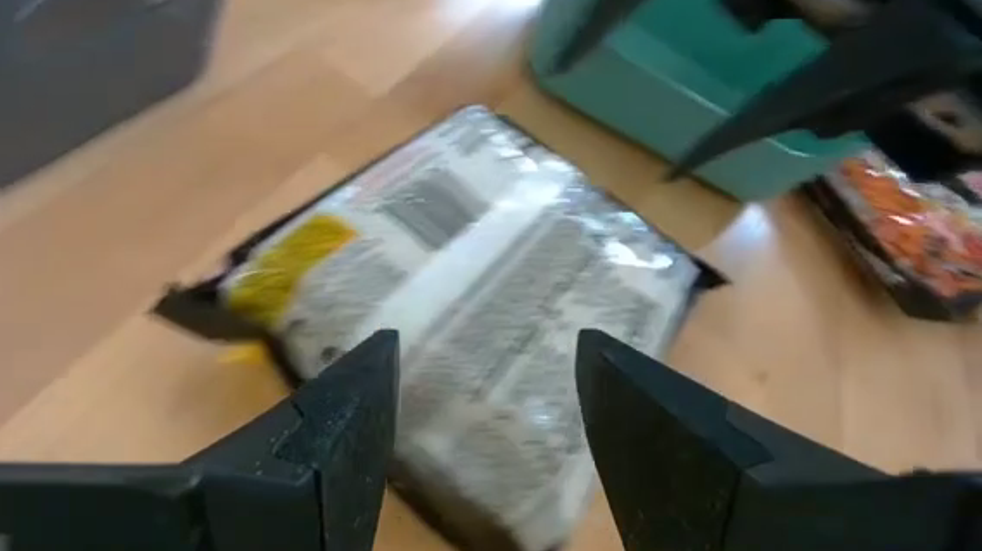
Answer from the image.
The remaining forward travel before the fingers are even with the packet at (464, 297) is 44 millimeters.
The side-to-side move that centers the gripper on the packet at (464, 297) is 2 millimeters to the left.
